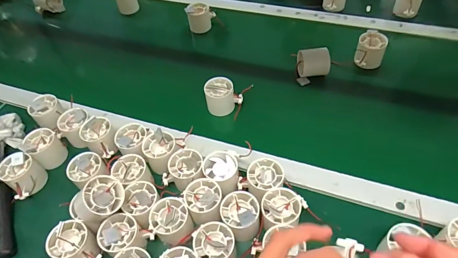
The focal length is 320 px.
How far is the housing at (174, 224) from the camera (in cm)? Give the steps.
Edges: (171, 196), (171, 245)
Physical size ≈ 7.0 cm
Size in the image = 245 - 196 = 49 px
Distance = focal length · physical size / size in the image = 320 · 7.0 / 49 = 45.7 cm
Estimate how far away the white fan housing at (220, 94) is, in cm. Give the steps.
Edges: (221, 76), (221, 116)
Physical size ≈ 7.8 cm
Size in the image = 116 - 76 = 40 px
Distance = focal length · physical size / size in the image = 320 · 7.8 / 40 = 62.4 cm
